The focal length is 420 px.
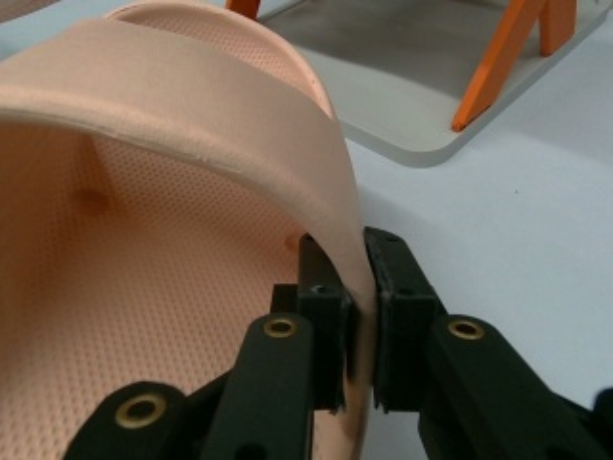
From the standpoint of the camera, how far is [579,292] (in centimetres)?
17.9

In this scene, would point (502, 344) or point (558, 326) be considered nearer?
point (502, 344)

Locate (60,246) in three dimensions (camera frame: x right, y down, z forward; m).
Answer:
(-0.091, 0.006, 0.152)

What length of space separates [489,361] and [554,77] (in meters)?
0.30

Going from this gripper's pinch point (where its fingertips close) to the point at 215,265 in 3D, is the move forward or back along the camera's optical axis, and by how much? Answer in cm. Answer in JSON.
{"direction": "forward", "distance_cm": 5.6}

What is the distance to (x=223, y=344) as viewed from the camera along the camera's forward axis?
0.493ft

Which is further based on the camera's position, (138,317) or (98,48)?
(138,317)

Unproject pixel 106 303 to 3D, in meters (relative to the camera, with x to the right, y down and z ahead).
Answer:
(-0.072, 0.027, 0.149)

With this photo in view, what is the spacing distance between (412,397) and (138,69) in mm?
80

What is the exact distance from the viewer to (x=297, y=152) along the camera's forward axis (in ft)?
0.28

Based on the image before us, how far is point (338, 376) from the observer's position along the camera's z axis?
7.8 cm

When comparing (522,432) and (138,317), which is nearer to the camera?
(522,432)

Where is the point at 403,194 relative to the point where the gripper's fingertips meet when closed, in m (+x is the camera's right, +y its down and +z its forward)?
(0.045, -0.028, 0.117)

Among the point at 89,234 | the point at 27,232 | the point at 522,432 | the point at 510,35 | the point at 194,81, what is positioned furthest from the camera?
the point at 510,35

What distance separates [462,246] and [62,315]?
0.561ft

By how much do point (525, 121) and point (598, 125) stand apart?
0.04 m

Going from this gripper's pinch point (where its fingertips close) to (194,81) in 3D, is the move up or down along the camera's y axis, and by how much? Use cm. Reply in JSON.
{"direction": "up", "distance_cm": 3.7}

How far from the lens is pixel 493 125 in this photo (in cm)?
25.9

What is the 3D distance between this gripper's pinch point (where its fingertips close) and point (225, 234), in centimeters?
7.1

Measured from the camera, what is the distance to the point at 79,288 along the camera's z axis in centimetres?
14.8

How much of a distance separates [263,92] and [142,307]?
0.10 m

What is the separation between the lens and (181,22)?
170 mm

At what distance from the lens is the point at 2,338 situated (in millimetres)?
119

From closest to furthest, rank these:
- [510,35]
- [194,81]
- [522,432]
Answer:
[522,432] < [194,81] < [510,35]

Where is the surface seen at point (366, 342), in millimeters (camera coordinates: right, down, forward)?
(12, 23, 84)

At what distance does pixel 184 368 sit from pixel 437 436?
0.10m

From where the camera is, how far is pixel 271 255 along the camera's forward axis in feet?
0.55
